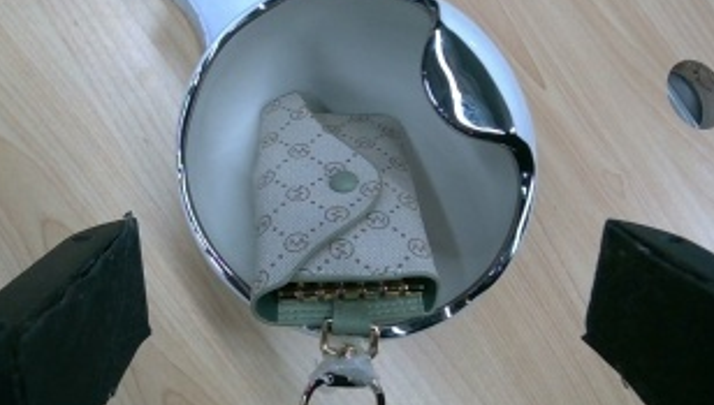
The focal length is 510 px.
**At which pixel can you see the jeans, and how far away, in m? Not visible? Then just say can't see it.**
can't see it

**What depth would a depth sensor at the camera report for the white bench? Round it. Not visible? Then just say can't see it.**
can't see it

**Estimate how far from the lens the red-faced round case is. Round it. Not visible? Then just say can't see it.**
can't see it

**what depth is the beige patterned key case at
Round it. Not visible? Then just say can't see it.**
around 0.18 metres

